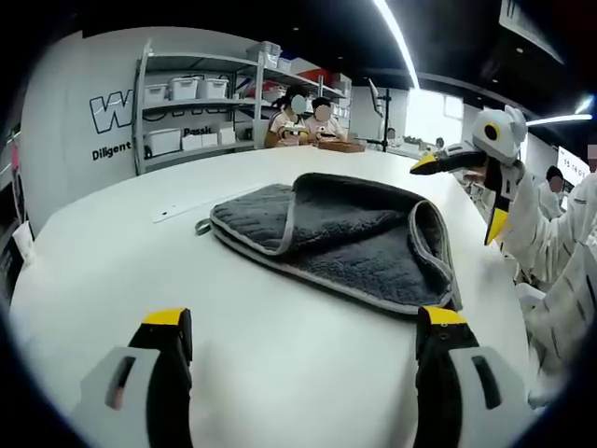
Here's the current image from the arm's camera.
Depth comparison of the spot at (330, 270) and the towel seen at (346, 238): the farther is the towel seen at (346, 238).
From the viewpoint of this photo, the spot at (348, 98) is 422.8 centimetres away.
